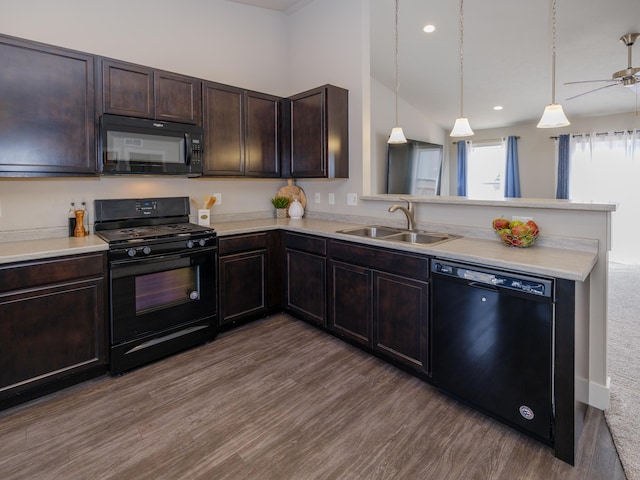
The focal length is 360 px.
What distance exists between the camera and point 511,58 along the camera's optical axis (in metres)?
4.41

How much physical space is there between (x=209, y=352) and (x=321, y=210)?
1.84m

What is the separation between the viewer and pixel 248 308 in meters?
3.26

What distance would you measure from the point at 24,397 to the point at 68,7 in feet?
8.93

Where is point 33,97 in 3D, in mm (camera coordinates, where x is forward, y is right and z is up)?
(2271, -1816, 903)

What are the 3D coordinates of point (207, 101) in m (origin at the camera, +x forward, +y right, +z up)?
(3.07, -0.96, 1.19)

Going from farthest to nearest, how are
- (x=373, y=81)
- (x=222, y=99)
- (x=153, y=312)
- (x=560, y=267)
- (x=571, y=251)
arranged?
(x=373, y=81), (x=222, y=99), (x=153, y=312), (x=571, y=251), (x=560, y=267)

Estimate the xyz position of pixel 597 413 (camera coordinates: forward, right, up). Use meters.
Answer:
(2.03, 1.57, -0.98)

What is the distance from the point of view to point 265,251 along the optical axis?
3.33 metres

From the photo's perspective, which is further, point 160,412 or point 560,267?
point 160,412

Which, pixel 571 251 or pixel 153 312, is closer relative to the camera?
pixel 571 251

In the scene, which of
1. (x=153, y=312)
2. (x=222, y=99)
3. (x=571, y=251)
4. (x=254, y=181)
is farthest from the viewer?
(x=254, y=181)

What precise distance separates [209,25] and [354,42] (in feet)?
4.64

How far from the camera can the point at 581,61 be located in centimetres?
433

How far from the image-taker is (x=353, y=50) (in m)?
3.43

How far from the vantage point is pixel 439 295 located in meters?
2.14

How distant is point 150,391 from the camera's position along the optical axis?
7.54 feet

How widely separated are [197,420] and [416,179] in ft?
17.5

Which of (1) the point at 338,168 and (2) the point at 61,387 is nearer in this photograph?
(2) the point at 61,387

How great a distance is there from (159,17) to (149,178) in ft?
4.63

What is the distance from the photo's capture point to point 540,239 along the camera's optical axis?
2.26m

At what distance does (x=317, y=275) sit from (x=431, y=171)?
4.49m

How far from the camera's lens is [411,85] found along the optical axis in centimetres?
566
